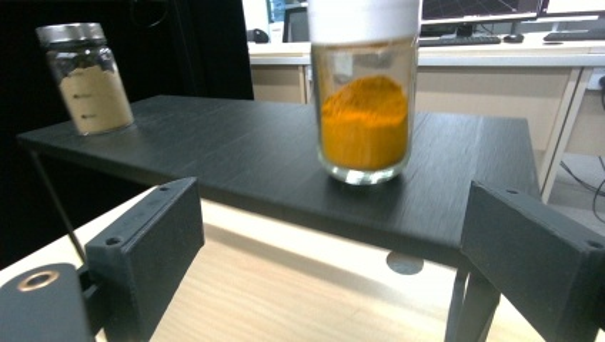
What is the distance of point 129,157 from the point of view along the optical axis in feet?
1.016

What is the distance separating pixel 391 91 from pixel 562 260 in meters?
0.140

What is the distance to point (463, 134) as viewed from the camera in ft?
0.957

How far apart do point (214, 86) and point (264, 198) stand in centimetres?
157.3

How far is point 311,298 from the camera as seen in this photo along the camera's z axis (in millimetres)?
375

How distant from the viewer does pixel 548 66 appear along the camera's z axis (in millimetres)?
1179

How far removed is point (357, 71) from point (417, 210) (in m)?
0.090

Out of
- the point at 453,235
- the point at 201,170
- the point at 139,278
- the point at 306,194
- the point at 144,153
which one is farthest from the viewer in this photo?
the point at 144,153

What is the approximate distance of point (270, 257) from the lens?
0.447 m

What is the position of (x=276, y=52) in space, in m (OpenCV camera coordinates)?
(-0.151, -0.688, 1.794)

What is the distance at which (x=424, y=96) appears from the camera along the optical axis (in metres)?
1.459

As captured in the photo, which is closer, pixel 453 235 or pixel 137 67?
pixel 453 235

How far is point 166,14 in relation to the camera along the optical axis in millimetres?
1459

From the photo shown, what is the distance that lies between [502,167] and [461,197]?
0.061 m

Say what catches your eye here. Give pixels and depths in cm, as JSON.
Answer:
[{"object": "orange-filled jar", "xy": [364, 113], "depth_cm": 19.1}, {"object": "black shelf", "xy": [236, 153], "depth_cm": 29.7}, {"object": "orange-powder jar", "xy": [364, 91], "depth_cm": 18.6}, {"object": "tan-filled jar", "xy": [86, 77], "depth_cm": 37.5}]

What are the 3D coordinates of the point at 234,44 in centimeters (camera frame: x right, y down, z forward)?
(-35.2, -65.8, 161.6)

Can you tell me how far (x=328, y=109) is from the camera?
0.662ft

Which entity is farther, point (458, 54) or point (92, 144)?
point (458, 54)
